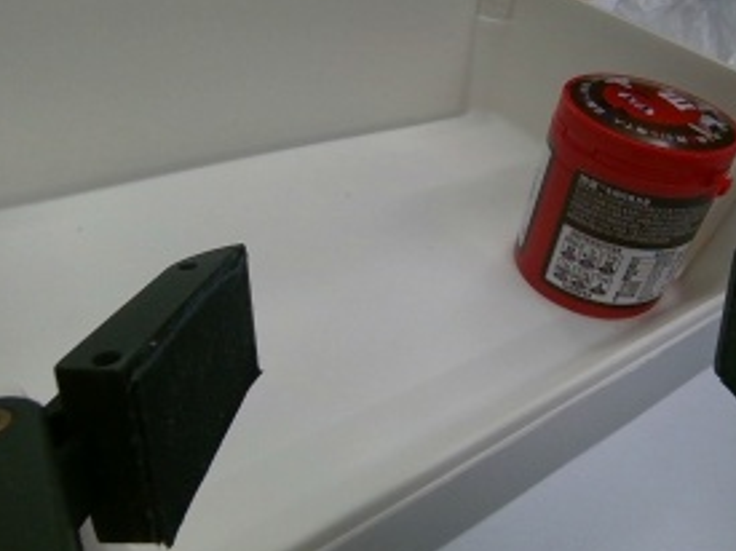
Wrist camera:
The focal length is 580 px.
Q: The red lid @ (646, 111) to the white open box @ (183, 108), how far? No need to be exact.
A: 19 centimeters
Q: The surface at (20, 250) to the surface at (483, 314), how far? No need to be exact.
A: 17 centimeters
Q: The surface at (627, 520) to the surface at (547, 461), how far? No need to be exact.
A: 3 centimeters
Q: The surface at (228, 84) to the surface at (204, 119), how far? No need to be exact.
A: 2 centimeters
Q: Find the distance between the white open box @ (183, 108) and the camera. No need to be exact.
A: 26 centimeters
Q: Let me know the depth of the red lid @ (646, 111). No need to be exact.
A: 19 centimeters
